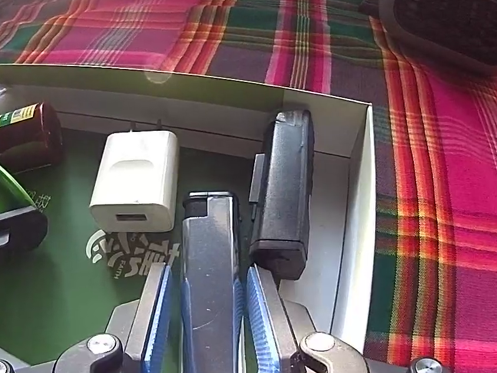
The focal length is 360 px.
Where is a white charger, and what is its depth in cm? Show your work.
Location: (138, 174)
Opposite edges: (133, 131), (133, 231)
Apparent size = 231 - 131 = 100 px
Actual size ≈ 4.3 cm
Depth = focal length × actual size / apparent size = 360 × 4.3 / 100 = 15.5 cm
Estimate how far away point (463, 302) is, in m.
0.117
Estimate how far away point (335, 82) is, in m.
0.203
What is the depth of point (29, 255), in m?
0.145
